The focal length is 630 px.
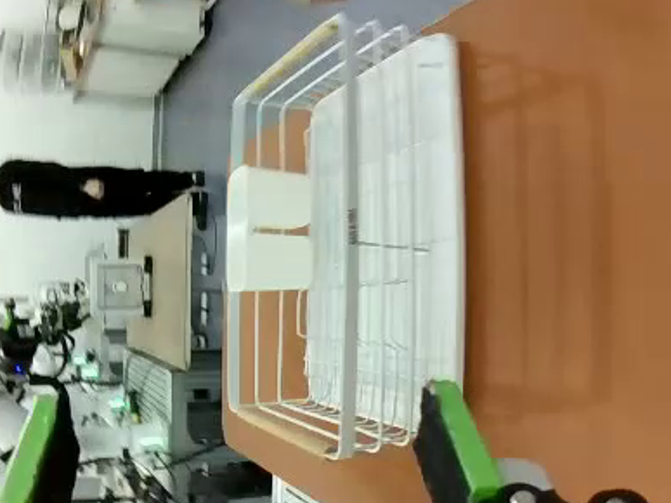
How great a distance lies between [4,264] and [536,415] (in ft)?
15.113

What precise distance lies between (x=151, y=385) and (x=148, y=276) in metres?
0.468

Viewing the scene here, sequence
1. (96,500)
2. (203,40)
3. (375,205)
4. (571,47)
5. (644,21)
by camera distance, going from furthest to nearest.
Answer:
(203,40) → (96,500) → (375,205) → (571,47) → (644,21)

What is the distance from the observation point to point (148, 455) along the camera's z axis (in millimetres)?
2042

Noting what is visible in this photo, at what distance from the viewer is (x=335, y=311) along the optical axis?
80.2cm

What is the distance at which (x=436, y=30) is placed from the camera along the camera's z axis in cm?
68.5

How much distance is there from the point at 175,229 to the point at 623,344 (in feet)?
6.330

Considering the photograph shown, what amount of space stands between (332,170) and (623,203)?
0.440m

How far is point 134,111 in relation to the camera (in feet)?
16.313

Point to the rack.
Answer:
(368, 254)

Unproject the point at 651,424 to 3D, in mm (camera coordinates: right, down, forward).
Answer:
(240, 127, 420)

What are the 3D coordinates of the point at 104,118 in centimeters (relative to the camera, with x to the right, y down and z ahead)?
(-187.4, -109.8, 482.1)

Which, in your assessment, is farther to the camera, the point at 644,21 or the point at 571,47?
the point at 571,47

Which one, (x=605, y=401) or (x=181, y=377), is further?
(x=181, y=377)

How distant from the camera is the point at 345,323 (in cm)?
55.2

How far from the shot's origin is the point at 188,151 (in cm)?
455.9

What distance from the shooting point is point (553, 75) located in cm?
52.5

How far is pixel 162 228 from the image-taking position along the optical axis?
2355 mm
